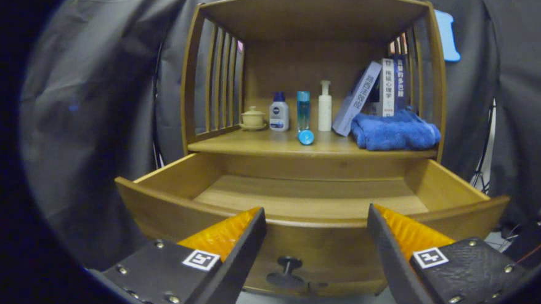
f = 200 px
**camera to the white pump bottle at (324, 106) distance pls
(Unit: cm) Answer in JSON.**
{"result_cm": 62.4}

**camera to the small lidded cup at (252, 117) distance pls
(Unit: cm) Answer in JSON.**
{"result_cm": 65.4}

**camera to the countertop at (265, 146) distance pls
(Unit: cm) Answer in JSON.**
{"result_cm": 43.2}

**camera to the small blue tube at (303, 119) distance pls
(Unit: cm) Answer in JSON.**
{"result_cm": 64.1}

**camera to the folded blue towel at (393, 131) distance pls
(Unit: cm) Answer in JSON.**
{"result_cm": 31.6}

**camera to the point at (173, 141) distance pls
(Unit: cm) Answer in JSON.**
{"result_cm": 80.6}

